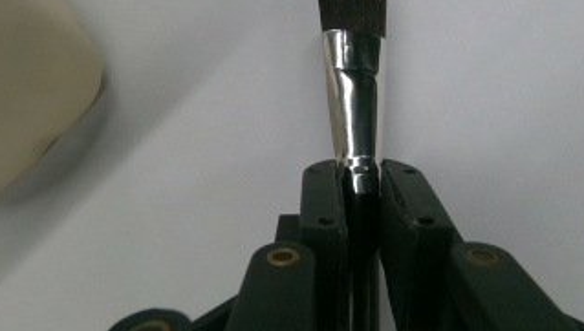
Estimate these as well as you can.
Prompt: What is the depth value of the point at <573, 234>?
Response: 11.4 cm.

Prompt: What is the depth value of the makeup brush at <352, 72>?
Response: 9.5 cm.

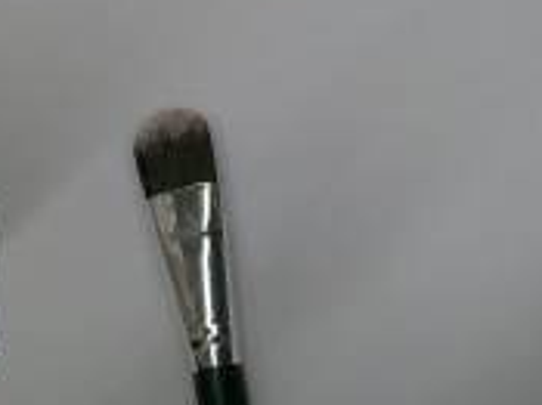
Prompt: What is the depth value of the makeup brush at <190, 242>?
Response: 16.8 cm.

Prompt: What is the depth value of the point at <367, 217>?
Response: 17.4 cm.

